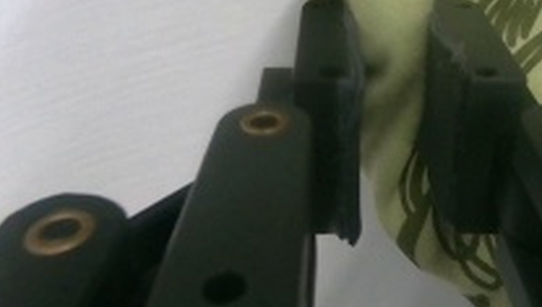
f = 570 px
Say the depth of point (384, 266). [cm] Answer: About 16.4cm from the camera.
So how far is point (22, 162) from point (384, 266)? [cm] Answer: 11.1cm
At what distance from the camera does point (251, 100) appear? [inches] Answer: Its depth is about 7.0in.
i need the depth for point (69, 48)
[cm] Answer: Depth: 18.6cm.
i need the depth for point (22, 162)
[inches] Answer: The camera is 7.0in from point (22, 162).
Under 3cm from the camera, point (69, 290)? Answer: No
